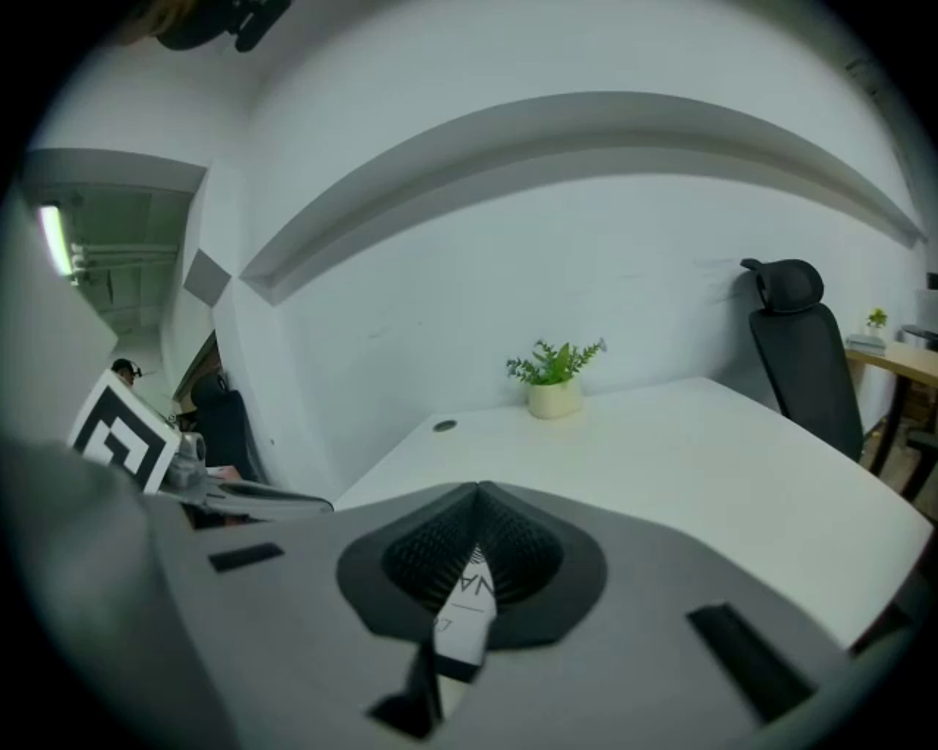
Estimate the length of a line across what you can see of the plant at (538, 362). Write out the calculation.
Real span ≈ 19.2 cm
Edge pixels: (507, 363), (588, 361)
Span in pixels = √((588 - 507)² + (363 - 361)²) = 81 px
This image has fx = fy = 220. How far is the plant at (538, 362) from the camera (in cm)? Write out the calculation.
Depth = focal length · real span / span in pixels = 220 · 19.2 / 81 = 52.1 cm
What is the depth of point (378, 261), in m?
0.637
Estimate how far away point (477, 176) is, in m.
0.507
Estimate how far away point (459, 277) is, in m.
0.587
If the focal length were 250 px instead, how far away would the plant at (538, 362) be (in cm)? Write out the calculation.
Depth = focal length · real span / span in pixels = 250 · 19.2 / 81 = 59.3 cm
